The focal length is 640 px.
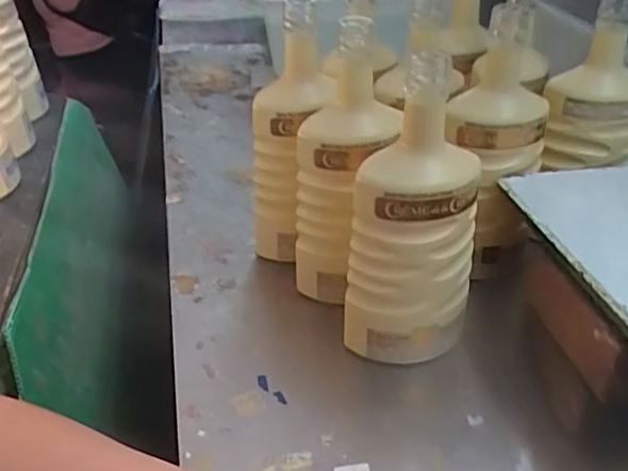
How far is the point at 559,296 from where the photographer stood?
19.08 inches

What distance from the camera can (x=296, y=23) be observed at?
513mm

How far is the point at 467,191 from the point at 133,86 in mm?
1072

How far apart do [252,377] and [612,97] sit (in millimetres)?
406

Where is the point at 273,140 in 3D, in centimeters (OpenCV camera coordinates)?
(-3.6, -8.3, 56.3)

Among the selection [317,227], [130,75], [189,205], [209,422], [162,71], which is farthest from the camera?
[130,75]

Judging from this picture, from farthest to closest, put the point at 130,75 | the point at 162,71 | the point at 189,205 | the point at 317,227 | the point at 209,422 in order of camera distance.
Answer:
the point at 130,75 → the point at 162,71 → the point at 189,205 → the point at 317,227 → the point at 209,422

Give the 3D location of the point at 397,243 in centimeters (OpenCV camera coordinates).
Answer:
(6.2, 0.6, 47.8)

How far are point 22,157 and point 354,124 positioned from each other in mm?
468

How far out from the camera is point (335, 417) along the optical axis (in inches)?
19.49

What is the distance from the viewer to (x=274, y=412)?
0.500m

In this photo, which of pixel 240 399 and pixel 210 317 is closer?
pixel 240 399

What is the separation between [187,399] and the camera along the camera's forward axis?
1.664ft

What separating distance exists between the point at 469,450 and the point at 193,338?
9.77 inches

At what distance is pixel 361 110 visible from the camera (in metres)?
0.523

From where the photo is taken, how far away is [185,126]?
869 millimetres

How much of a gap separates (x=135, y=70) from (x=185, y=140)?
1.944 feet

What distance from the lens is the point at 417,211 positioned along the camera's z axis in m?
0.458

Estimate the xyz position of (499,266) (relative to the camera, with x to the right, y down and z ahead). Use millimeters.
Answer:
(178, 30, 615)

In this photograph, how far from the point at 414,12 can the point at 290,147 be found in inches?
5.95

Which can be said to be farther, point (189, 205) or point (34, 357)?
point (189, 205)

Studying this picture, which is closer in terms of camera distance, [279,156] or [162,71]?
[279,156]

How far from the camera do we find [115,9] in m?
1.313
